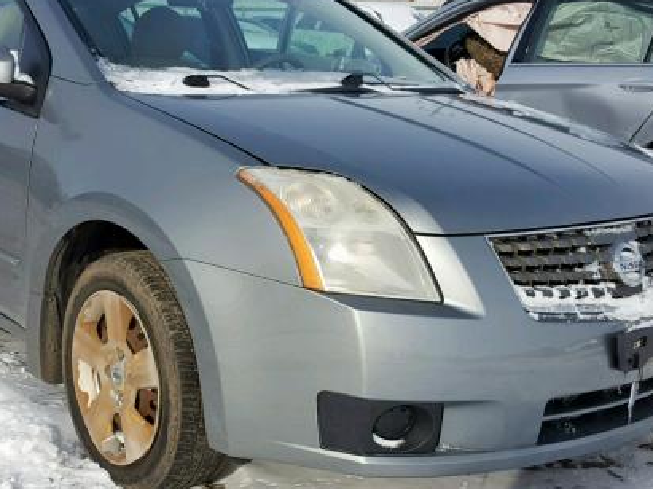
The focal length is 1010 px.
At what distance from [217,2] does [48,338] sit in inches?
56.5

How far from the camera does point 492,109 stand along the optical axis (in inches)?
136

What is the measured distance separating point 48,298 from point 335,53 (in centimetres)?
148

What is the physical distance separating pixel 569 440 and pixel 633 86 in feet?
10.5

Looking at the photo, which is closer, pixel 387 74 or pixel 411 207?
pixel 411 207

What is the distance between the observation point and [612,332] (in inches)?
98.7

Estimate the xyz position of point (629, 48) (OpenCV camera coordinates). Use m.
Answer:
(1.60, -1.04, 5.48)

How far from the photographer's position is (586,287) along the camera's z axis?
2532mm

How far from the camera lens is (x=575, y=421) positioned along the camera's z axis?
2.58 m

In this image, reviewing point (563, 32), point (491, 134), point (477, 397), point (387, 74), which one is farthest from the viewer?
point (563, 32)

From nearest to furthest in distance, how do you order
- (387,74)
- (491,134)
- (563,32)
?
(491,134), (387,74), (563,32)

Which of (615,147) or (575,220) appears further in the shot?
(615,147)

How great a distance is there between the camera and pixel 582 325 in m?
2.46

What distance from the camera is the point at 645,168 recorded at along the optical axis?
9.99 feet

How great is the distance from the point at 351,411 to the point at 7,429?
1327 mm

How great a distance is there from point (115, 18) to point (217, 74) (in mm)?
386

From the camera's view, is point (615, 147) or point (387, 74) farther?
point (387, 74)

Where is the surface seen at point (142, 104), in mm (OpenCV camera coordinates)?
(-523, -399, 2839)

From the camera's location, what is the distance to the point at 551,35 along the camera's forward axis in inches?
225

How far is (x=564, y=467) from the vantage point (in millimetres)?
3125

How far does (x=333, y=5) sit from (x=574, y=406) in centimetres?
231

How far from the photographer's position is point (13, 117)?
317 cm

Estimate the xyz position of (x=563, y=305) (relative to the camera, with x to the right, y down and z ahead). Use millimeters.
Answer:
(567, 146, 2466)
